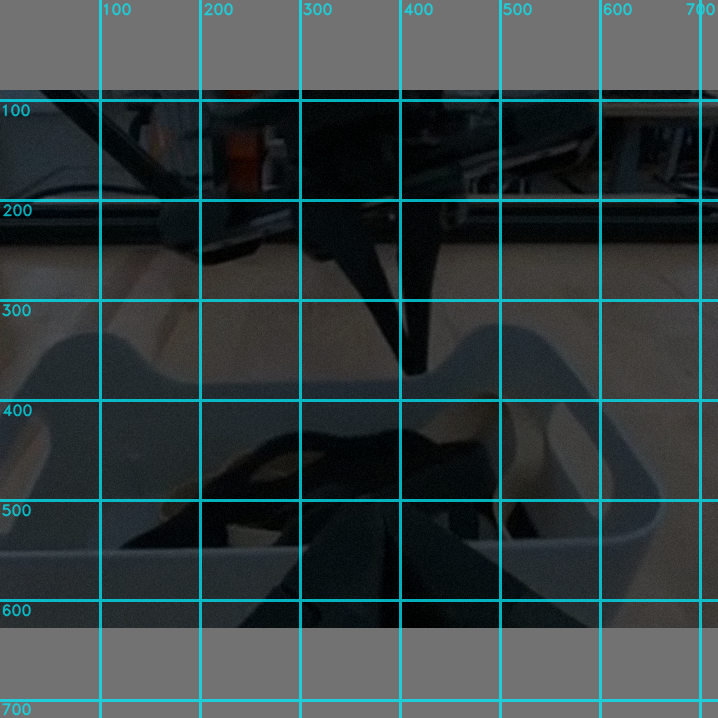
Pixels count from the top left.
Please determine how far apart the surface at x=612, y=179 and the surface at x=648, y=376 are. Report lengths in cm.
225.9 centimetres.
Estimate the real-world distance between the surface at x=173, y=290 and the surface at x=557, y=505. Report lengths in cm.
37.1 centimetres.
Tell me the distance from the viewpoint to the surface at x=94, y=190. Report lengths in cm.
78.3 centimetres.
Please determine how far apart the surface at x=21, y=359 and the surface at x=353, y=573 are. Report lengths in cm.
41.4 centimetres.
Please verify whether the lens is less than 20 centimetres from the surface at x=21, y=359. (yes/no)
No.
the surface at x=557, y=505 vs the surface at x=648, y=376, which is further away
The surface at x=648, y=376.
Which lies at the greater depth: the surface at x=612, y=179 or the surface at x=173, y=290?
The surface at x=612, y=179.
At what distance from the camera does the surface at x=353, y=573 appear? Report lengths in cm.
7.7 centimetres.
